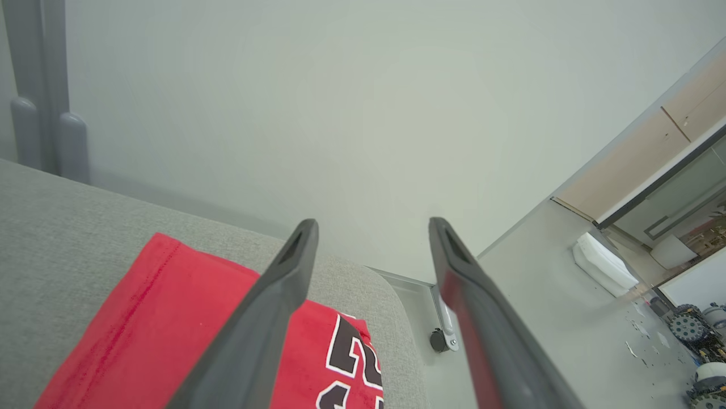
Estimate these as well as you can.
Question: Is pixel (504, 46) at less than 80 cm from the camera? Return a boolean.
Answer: True

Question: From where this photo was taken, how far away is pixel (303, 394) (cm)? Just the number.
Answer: 20

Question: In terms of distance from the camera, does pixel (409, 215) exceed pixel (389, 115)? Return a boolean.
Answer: True

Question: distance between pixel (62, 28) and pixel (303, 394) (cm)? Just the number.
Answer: 54

